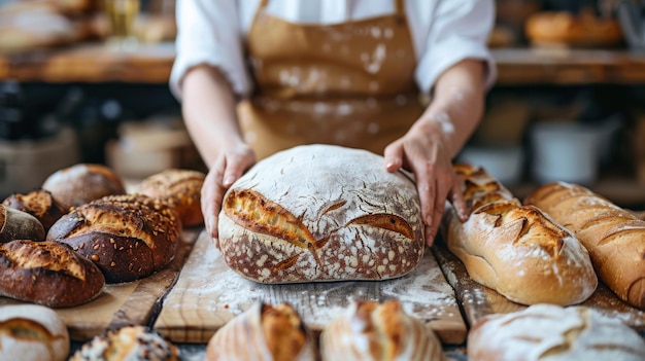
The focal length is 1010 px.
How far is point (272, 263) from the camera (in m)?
1.38
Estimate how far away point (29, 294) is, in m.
1.30
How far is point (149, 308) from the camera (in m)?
1.33
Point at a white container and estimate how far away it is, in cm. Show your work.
Position in the image: (565, 152)
Opposite edges: (532, 148), (599, 156)
Size in the image = sqrt((599 - 532)^2 + (156 - 148)^2) = 67 px
True size: about 18.2 cm
Distance from the camera = focal length * true size / size in the image = 1010 * 18.2 / 67 = 274.4 cm
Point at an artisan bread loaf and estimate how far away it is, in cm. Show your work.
Position in the image: (321, 217)
Opposite edges: (221, 219), (420, 217)
Size in the image = sqrt((420 - 221)^2 + (219 - 217)^2) = 199 px
True size: about 27.6 cm
Distance from the camera = focal length * true size / size in the image = 1010 * 27.6 / 199 = 140.1 cm
